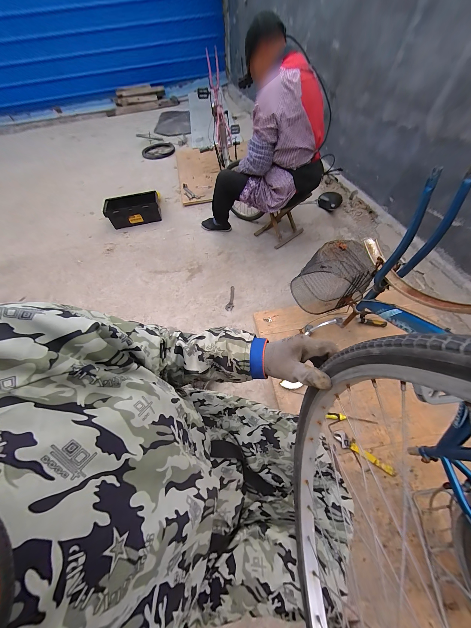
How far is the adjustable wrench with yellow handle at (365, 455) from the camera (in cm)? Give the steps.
Opposite edges: (333, 432), (393, 476)
Physical size across the view ~ 30.2 cm
Size in pixels = sqrt((393 - 333)**2 + (476 - 432)**2) = 74 px
Focal length ~ 210 px
Distance = focal length * physical size / size in pixels = 210 * 30.2 / 74 = 85.7 cm
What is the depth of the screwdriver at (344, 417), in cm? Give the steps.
Opposite edges: (326, 417), (377, 422)
Physical size across the view ~ 23.0 cm
Size in pixels = sqrt((377 - 326)**2 + (422 - 417)**2) = 51 px
Distance = focal length * physical size / size in pixels = 210 * 23.0 / 51 = 94.7 cm
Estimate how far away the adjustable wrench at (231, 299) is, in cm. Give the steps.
Opposite edges: (233, 286), (227, 311)
Physical size across the view ~ 16.1 cm
Size in pixels = sqrt((233 - 227)**2 + (311 - 286)**2) = 26 px
Distance = focal length * physical size / size in pixels = 210 * 16.1 / 26 = 130.0 cm
